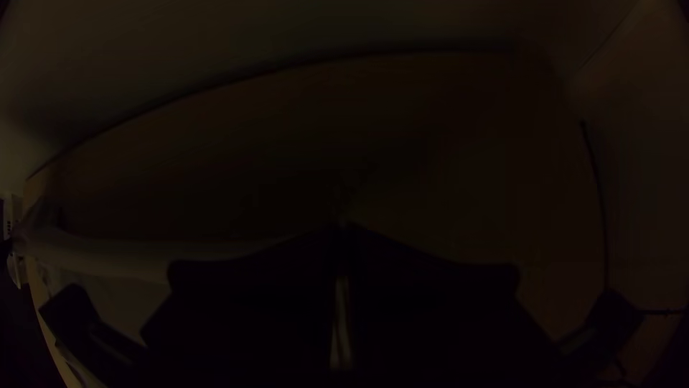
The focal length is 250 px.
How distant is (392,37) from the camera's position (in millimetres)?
226

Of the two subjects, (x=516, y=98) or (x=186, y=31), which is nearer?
(x=186, y=31)

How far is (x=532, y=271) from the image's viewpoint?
0.500 feet

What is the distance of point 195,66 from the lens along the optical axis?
8.01 inches

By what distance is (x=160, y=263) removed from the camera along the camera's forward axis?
13.5cm

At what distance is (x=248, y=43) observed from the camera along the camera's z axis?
199mm

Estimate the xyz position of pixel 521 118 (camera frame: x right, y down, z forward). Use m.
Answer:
(0.173, -0.044, 0.191)

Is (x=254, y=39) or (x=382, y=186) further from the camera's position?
(x=254, y=39)

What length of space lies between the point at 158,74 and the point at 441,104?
0.281 meters

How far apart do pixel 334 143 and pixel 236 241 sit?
102mm

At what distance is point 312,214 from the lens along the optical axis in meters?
0.146

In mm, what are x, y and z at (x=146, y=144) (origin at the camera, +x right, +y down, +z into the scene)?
(-200, -20, 192)

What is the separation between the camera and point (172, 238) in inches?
6.36

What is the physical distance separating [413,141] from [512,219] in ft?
0.359

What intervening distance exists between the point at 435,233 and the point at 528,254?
0.364 ft

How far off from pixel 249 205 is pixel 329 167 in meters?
0.067

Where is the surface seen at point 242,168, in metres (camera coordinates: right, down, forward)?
(-0.079, 0.004, 0.182)

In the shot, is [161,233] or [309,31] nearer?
[161,233]

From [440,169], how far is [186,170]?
0.692 feet

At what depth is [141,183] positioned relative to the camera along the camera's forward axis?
0.181m

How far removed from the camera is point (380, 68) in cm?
20.5
